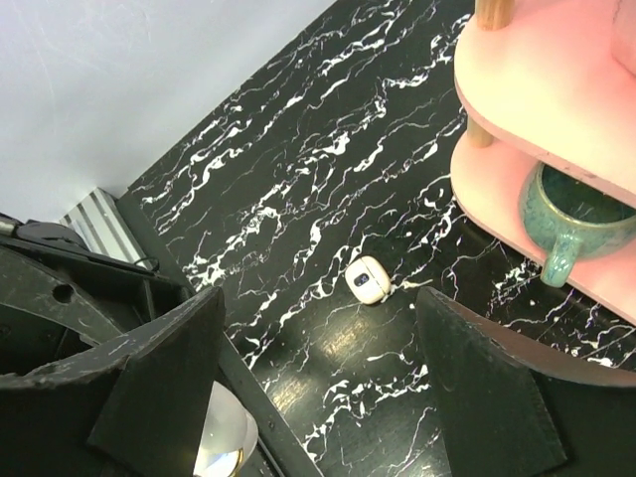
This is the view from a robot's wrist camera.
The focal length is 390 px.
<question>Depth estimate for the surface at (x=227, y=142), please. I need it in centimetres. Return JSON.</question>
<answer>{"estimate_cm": 63.2}</answer>
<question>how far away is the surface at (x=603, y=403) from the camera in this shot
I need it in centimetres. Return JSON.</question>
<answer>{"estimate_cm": 4.9}</answer>
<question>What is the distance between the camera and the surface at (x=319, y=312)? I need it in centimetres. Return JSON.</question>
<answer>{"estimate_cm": 47.9}</answer>
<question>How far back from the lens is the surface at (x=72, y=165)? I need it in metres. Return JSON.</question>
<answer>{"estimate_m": 0.628}</answer>
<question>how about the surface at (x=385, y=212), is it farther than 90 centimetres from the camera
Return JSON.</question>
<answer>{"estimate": false}</answer>
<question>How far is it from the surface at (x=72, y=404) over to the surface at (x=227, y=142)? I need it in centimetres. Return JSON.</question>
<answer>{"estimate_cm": 61.3}</answer>
